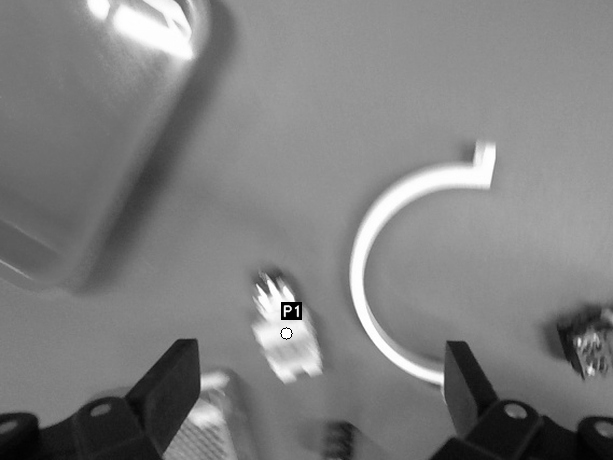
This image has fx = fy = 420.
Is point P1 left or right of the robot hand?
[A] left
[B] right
A
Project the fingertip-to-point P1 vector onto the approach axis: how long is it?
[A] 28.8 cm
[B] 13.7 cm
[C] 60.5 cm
B
